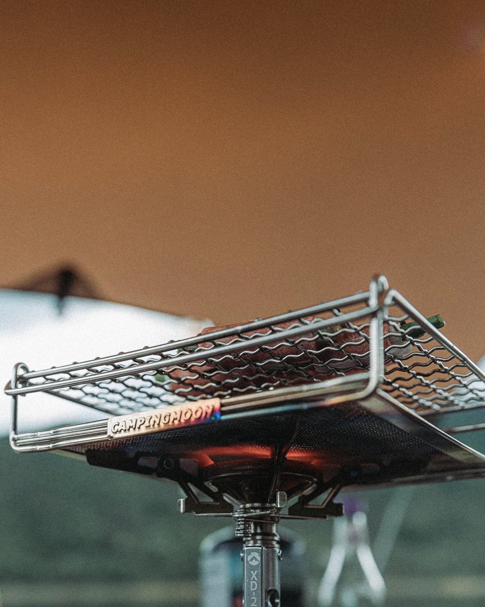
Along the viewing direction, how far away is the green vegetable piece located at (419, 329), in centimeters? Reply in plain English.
The z-distance from the camera to the green vegetable piece located at (419, 329) is 66.3 cm.
